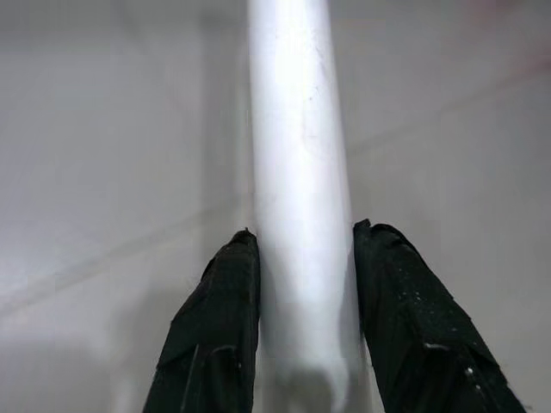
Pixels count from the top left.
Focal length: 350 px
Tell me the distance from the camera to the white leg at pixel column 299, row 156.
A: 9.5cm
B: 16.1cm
A
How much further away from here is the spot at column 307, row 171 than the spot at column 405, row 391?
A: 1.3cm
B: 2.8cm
B
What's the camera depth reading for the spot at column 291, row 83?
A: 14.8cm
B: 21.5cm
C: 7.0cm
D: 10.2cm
D
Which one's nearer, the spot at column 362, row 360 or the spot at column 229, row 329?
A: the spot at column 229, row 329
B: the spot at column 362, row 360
A
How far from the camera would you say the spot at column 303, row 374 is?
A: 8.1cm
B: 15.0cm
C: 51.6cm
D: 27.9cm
A
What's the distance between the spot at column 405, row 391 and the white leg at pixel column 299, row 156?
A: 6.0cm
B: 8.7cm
A
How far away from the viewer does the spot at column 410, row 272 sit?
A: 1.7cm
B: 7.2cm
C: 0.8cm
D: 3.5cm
B
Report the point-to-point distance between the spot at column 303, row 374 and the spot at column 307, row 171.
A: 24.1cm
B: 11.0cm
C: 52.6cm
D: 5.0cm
D
